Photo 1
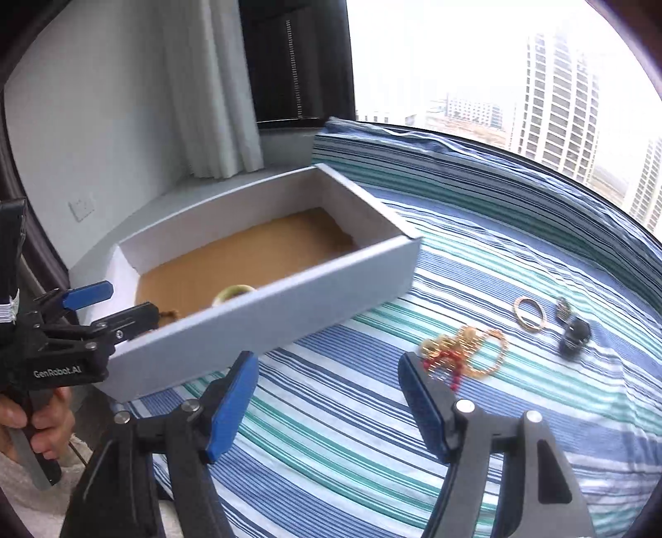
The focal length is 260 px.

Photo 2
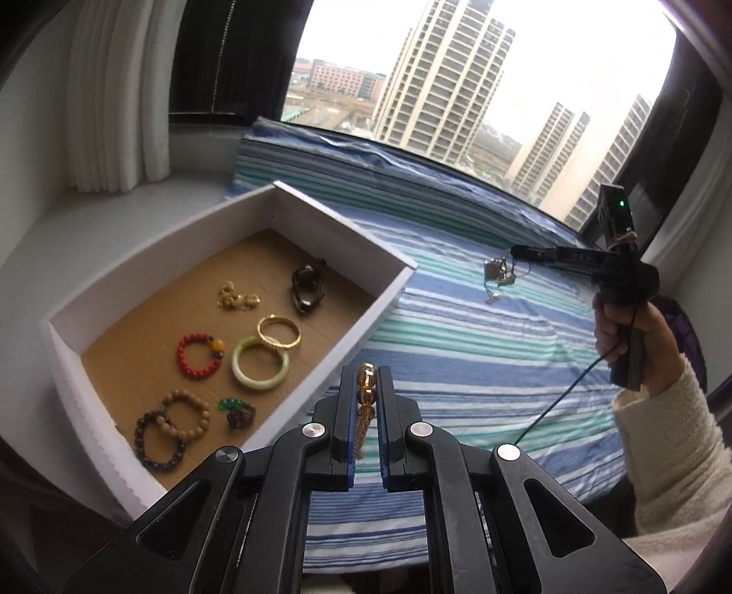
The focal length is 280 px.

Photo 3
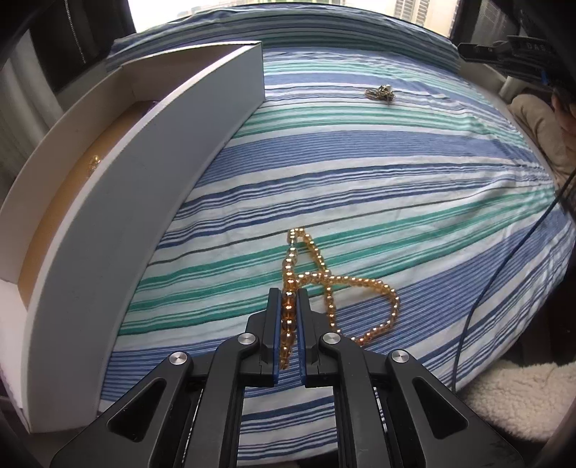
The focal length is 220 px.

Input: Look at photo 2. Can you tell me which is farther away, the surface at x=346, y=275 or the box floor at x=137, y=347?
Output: The surface at x=346, y=275
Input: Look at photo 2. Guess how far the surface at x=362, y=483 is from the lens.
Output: 29.7 cm
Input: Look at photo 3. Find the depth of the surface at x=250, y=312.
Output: 16.7 cm
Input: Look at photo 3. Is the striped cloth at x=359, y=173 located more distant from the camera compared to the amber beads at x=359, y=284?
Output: Yes
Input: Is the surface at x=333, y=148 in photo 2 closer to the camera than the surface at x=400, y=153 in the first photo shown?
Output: No
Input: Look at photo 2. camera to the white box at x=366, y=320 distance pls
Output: 33.9 cm
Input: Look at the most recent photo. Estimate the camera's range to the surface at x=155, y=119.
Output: 13.0 cm
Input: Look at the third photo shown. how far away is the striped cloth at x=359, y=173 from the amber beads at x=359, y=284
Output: 12.4 cm
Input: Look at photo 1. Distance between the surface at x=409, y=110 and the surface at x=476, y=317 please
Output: 64.3 cm
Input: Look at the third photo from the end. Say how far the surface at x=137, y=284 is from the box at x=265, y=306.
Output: 38.9 cm
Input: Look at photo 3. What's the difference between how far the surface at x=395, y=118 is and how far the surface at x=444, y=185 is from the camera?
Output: 5.8 cm
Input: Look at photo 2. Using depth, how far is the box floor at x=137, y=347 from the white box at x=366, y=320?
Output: 32.8 cm
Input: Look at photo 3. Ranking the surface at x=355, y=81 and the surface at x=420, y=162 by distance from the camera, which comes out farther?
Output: The surface at x=355, y=81
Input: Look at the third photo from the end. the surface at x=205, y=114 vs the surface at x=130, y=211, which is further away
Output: The surface at x=130, y=211
